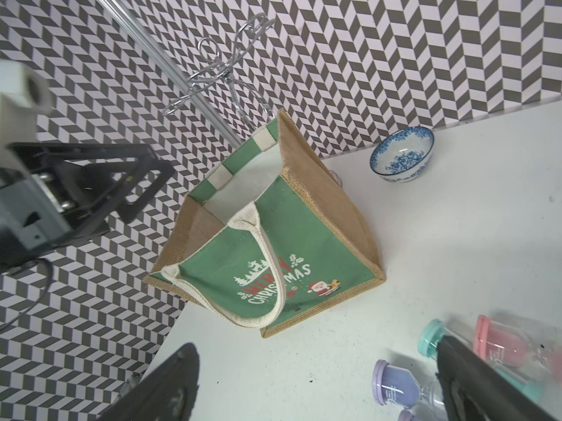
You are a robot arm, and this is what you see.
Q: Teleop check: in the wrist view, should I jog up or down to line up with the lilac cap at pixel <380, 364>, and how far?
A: down 178 mm
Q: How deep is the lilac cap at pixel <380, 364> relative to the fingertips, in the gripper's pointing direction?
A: 115 mm
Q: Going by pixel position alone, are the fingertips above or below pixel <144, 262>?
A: below
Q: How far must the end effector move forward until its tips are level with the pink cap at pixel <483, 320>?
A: 116 mm
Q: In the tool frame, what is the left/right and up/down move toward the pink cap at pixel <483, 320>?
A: right 189 mm, down 111 mm
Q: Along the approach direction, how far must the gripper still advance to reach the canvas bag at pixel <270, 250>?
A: 164 mm
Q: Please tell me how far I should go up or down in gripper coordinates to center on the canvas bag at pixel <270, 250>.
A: down 63 mm
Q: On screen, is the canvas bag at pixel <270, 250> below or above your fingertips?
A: above
